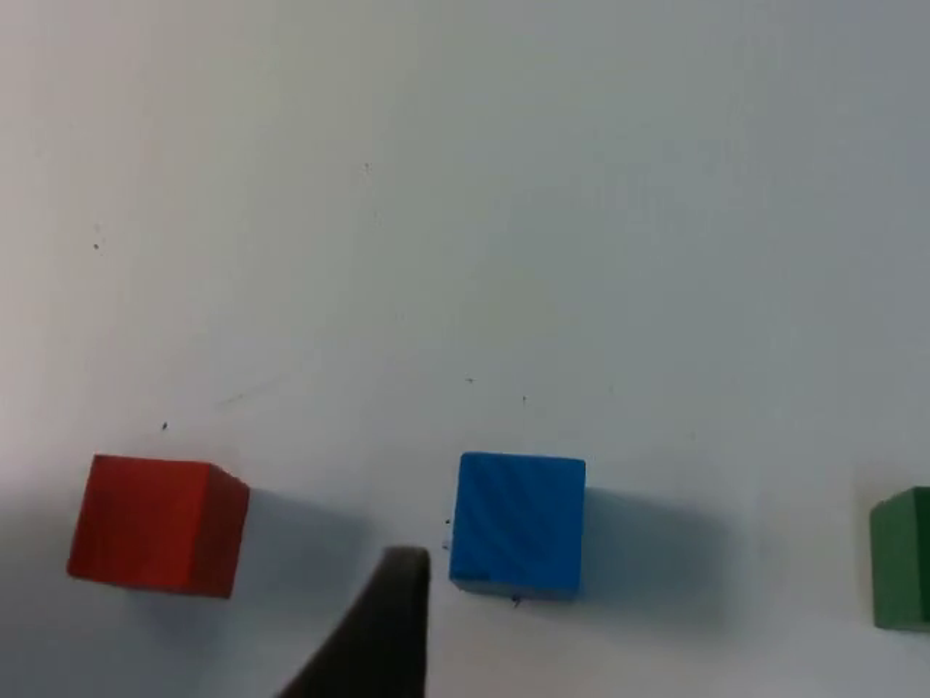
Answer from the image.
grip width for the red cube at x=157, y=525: 6.7 cm
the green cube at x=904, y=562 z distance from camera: 32.8 cm
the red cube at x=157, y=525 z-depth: 34.9 cm
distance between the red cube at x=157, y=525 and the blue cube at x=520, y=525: 14.2 cm
